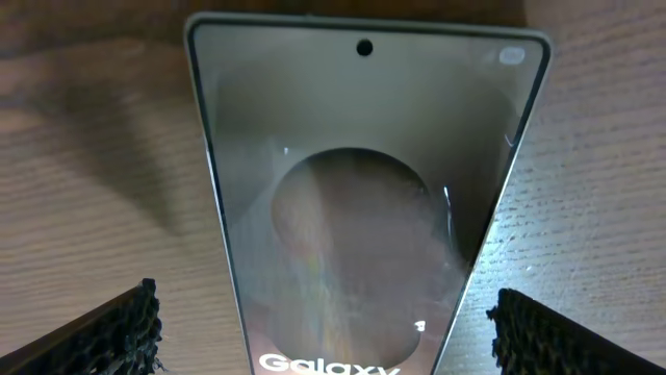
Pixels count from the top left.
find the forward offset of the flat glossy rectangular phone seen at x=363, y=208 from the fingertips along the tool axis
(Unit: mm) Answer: 13 mm.
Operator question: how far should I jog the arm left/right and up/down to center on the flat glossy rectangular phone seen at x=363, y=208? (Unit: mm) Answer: Right 9 mm / up 24 mm.
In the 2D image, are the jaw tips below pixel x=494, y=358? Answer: No.
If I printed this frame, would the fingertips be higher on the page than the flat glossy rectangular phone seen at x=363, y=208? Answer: No.
